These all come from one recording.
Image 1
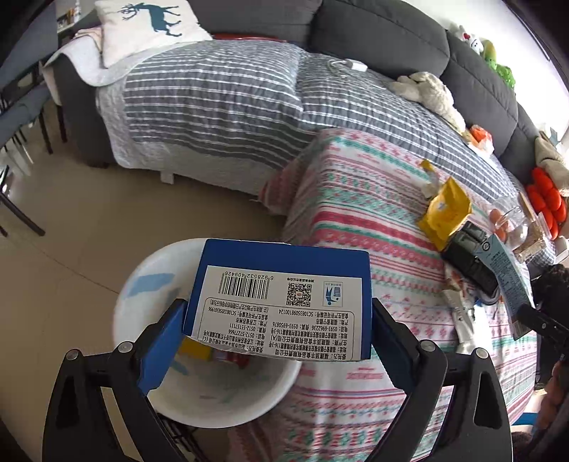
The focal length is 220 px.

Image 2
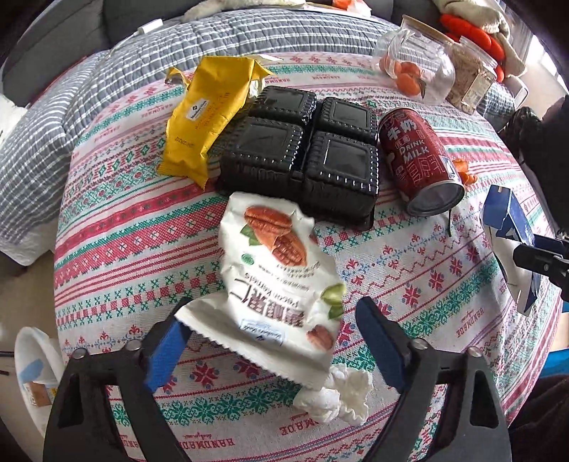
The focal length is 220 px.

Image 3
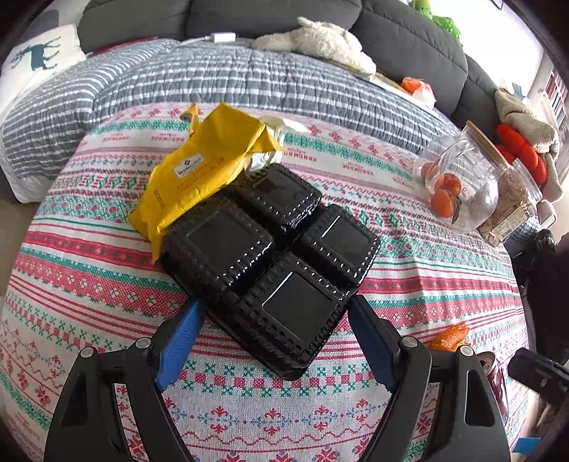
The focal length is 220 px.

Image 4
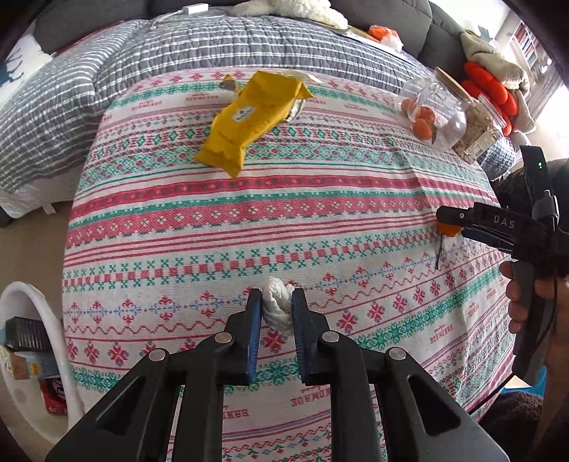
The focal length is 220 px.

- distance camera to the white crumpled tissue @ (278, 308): 0.111 meters
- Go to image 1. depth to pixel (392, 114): 0.351 meters
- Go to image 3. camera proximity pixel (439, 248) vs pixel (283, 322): pixel (283, 322)
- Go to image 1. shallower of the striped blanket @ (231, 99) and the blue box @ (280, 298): the blue box
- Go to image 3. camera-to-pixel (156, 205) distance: 0.123 meters
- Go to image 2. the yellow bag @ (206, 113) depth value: 0.138 meters
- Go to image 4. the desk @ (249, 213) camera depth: 0.164 meters
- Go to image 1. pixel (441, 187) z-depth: 0.268 meters
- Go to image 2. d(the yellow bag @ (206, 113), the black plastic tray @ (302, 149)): 0.079 meters
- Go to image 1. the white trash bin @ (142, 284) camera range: 0.185 meters
